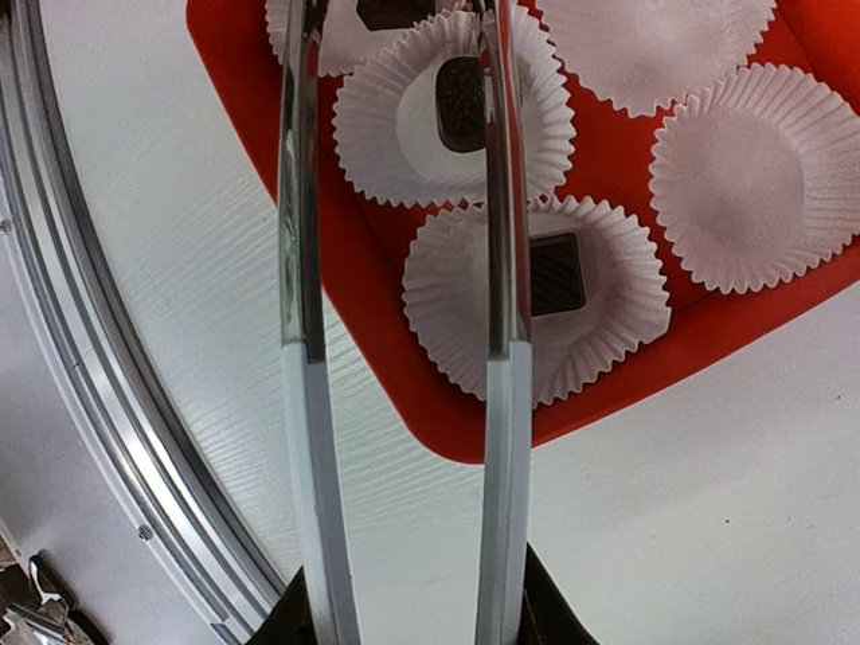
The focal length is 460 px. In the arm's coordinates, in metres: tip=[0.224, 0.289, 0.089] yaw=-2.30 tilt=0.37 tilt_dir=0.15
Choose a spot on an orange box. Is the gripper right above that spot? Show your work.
Orange box: at (363, 289)
Going straight down, the gripper lands at: (483, 402)
Error right in the picture ≈ -0.033 m
Error up in the picture ≈ 0.051 m
Picture right, in the arm's axes = (cos(yaw), sin(yaw)) = (cos(-2.30), sin(-2.30)) = (-0.666, -0.746)
Picture up, in the arm's axes = (-sin(yaw), cos(yaw)) = (0.746, -0.666)
Move = error right × picture right + error up × picture up = -0.033 × (-0.666, -0.746) + 0.051 × (0.746, -0.666) = (0.060, -0.009) m
Target = tip + move = (0.224, 0.289) + (0.060, -0.009) = (0.284, 0.280) m
Length of the move = √(0.060² + (-0.009)²) = 0.061 m
Lined up (within 0.02 m)? 0.061 ≥ 0.02, so no
